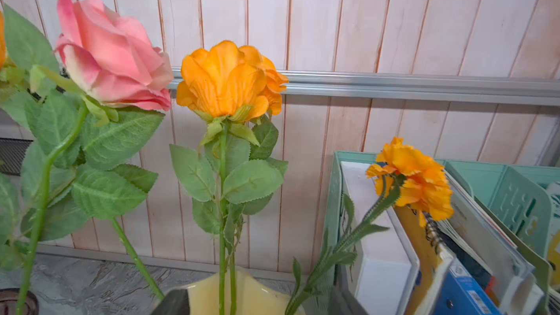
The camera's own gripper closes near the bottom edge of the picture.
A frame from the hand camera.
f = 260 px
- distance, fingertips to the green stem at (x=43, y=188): 18.0 centimeters
